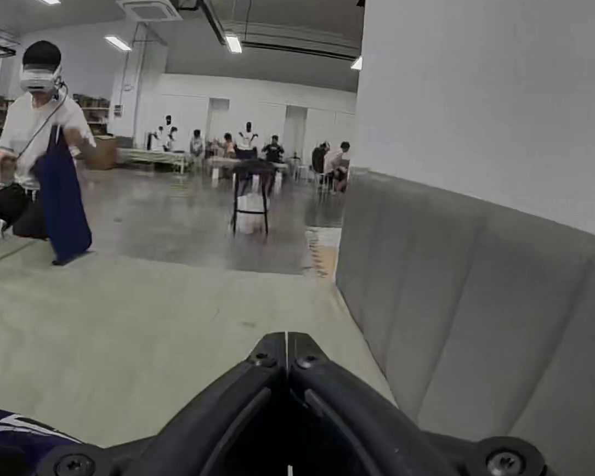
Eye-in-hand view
the spot at pixel (330, 349) distance to camera = 2.2 ft
depth to the spot at pixel (112, 237) = 8.2 ft
measured distance the spot at pixel (330, 349) to the spot at pixel (193, 85) = 29.2 ft
viewer distance to the spot at pixel (187, 324) = 2.2 ft
depth to the spot at pixel (92, 80) = 24.6 ft
nearer to lens (the spot at pixel (204, 244) / the spot at pixel (193, 85)) = the spot at pixel (204, 244)
